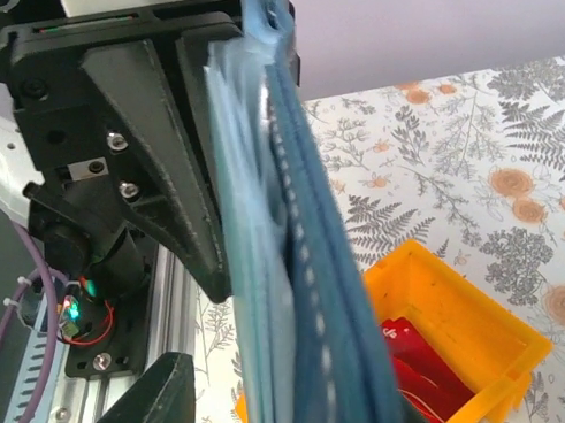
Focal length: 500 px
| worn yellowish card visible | No |
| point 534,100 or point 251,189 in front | Point 251,189 |
